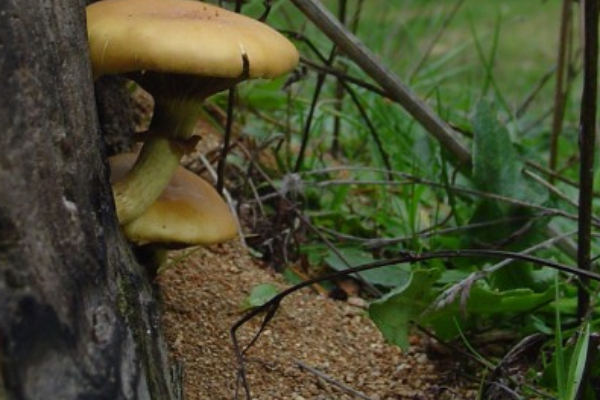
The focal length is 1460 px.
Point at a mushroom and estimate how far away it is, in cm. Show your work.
Position in the image: (175, 75)
Edge pixels: (117, 212), (211, 5)
Size in pixels = sqrt((211 - 117)**2 + (212 - 5)**2) = 227 px
Actual size ~ 7.4 cm
Distance = focal length * actual size / size in pixels = 1460 * 7.4 / 227 = 47.6 cm
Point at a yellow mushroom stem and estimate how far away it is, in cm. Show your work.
Position in the image: (157, 155)
Edge pixels: (120, 224), (189, 96)
Size in pixels = sqrt((189 - 120)**2 + (224 - 96)**2) = 145 px
Actual size ~ 5.1 cm
Distance = focal length * actual size / size in pixels = 1460 * 5.1 / 145 = 51.4 cm
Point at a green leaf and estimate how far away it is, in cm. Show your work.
Position in the image: (483, 307)
Edge pixels: (423, 323), (553, 291)
Size in pixels = sqrt((553 - 423)**2 + (323 - 291)**2) = 134 px
Actual size ~ 5.3 cm
Distance = focal length * actual size / size in pixels = 1460 * 5.3 / 134 = 57.7 cm
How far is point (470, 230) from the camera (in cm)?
63.3
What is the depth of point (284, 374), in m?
0.559
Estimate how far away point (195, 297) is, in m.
0.587
